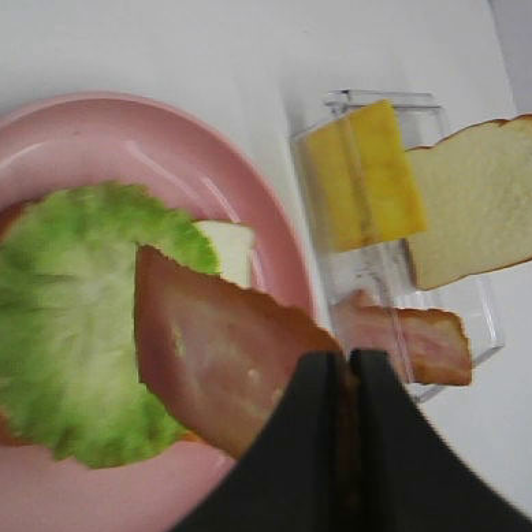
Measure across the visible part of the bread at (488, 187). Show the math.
Physical size ≈ 10.1 cm
Edges: (471, 126), (510, 264)
Size in the image = √((510 − 471)² + (264 − 126)²) = 143 px
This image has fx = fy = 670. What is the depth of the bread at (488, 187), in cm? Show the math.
Distance from the camera = focal length × physical size ÷ size in the image = 670 × 10.1 ÷ 143 = 47.3 cm
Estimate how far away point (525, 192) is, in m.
0.460
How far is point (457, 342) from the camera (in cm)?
36.7
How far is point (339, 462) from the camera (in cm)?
10.4
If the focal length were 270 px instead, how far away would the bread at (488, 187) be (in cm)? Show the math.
Distance from the camera = focal length × physical size ÷ size in the image = 270 × 10.1 ÷ 143 = 19.1 cm
